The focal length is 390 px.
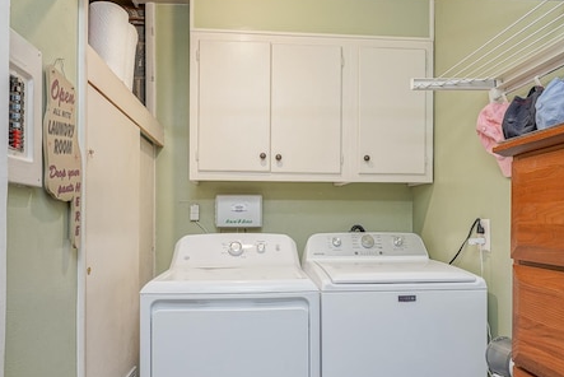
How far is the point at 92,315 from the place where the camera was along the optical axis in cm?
132

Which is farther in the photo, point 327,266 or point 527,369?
point 327,266

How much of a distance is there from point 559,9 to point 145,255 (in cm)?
219

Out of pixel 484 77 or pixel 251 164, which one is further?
pixel 251 164

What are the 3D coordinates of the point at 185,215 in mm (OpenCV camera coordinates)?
(-618, 181, 2489)

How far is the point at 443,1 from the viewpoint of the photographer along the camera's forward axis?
2193 mm

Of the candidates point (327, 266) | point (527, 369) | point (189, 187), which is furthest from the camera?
point (189, 187)

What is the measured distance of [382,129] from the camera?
224cm

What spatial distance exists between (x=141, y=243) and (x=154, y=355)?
2.52ft

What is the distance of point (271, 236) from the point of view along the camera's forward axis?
223cm

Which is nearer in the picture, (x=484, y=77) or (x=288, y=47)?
(x=484, y=77)

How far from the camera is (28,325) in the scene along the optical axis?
3.04ft

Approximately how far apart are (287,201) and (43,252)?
5.40ft

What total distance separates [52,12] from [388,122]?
5.55 ft

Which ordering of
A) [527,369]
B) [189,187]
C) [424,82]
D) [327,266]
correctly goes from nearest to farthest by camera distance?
1. [527,369]
2. [424,82]
3. [327,266]
4. [189,187]

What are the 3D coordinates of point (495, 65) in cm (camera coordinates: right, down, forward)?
(98, -56, 179)

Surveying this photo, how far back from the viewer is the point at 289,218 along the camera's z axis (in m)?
2.52

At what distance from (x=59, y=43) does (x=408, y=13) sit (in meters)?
1.89

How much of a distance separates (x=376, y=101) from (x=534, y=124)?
108 centimetres

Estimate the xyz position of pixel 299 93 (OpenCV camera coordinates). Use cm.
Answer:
(10, -53, 221)

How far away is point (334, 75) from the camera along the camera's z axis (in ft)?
7.30

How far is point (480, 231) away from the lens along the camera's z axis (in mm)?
1755

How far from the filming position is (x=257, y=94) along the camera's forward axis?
219cm
